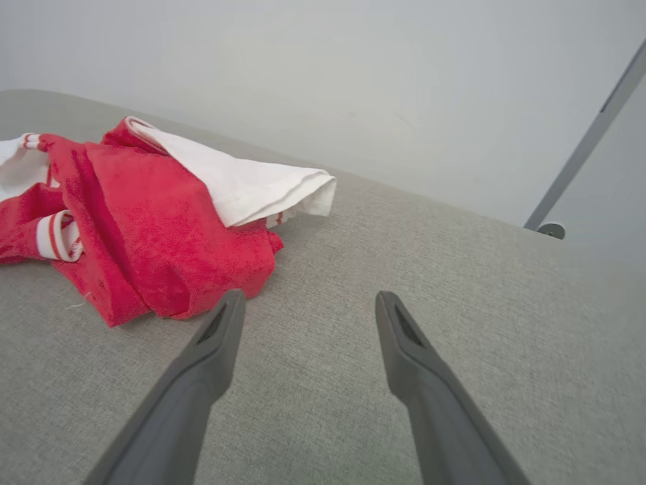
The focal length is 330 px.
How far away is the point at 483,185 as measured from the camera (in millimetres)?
560

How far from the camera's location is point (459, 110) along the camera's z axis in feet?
1.650

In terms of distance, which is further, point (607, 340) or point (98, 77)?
point (98, 77)

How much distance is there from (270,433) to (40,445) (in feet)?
0.393

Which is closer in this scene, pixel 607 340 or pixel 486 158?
pixel 607 340

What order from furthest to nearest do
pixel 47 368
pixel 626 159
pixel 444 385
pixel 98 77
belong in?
pixel 98 77 > pixel 626 159 > pixel 47 368 > pixel 444 385

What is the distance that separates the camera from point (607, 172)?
50.7 centimetres

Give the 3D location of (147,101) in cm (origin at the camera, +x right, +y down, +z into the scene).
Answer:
(-34.9, -28.1, 63.8)

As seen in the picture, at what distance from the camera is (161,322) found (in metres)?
0.214

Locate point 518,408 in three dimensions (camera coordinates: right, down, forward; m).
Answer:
(0.120, 0.102, 0.208)

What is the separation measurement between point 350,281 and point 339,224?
7.2cm

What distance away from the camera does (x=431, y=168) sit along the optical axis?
0.568 meters

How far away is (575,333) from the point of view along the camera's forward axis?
0.263m

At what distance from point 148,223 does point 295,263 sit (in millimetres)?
116

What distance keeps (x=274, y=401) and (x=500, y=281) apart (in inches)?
8.41

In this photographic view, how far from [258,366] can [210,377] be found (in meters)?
0.129

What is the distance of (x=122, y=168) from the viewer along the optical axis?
0.666 ft

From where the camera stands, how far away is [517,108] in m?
0.480

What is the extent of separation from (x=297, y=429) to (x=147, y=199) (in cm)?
15.7

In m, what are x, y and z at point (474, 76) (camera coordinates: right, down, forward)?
(0.210, -0.232, 0.471)

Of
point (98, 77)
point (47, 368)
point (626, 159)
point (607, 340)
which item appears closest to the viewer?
point (47, 368)

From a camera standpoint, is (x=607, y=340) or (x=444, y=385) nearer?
(x=444, y=385)

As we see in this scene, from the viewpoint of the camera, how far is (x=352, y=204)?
13.62 inches
